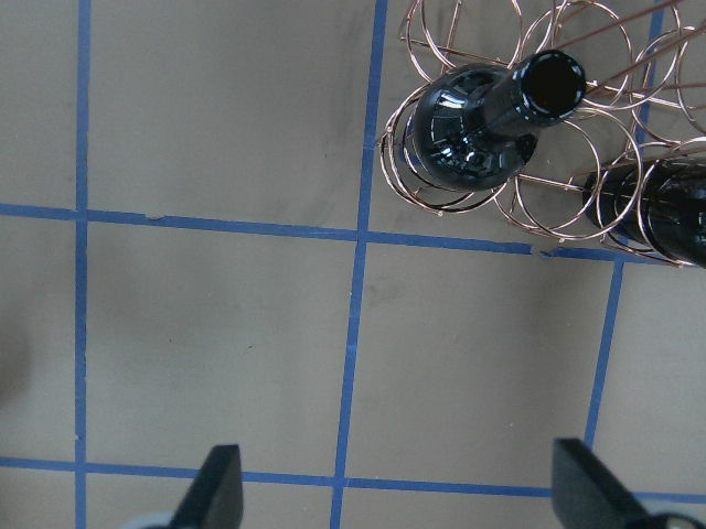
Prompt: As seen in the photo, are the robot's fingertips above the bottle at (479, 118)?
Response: no

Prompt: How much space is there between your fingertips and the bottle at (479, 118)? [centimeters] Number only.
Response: 16.8

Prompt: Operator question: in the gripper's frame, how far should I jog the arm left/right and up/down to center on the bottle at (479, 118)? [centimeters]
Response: right: 4.9; up: 12.2

